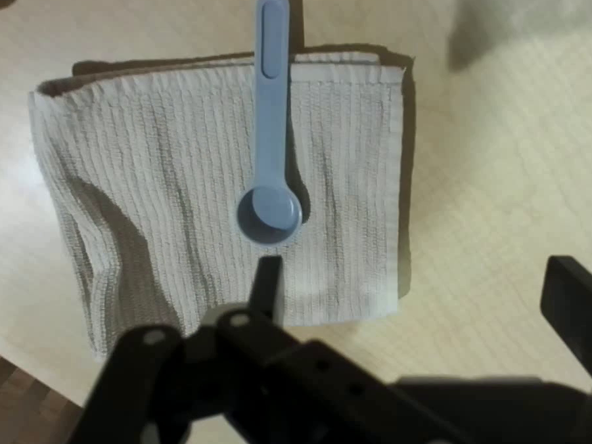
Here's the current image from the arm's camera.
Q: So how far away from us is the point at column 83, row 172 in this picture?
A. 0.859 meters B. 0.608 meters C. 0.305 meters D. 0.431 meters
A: C
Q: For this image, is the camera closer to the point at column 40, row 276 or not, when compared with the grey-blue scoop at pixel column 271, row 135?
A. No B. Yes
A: A
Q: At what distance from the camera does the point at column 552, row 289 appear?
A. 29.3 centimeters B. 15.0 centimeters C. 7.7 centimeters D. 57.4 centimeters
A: B
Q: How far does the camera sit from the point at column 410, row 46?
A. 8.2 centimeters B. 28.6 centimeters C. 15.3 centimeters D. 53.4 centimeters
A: B
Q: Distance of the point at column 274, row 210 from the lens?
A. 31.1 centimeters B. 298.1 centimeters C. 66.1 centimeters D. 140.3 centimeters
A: A
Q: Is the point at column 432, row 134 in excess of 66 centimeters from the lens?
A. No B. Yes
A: A
